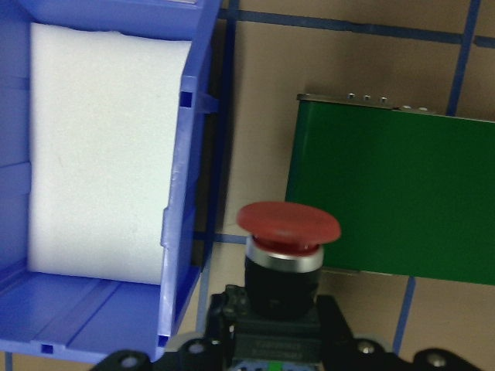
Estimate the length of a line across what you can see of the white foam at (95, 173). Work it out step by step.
Actual span ≈ 25.6 cm
Endpoints: (85, 275), (111, 33)
Apparent span = √((111 − 85)² + (275 − 33)²) = 243 px
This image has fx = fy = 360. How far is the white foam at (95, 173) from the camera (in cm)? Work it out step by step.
Distance from the camera = focal length × actual span ÷ apparent span = 360 × 25.6 ÷ 243 = 37.9 cm
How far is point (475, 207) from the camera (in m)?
0.33
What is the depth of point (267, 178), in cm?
40.0
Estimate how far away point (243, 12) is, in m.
0.37
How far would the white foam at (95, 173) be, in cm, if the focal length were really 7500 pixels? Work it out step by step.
Distance from the camera = focal length × actual span ÷ apparent span = 7500 × 25.6 ÷ 243 = 790.1 cm
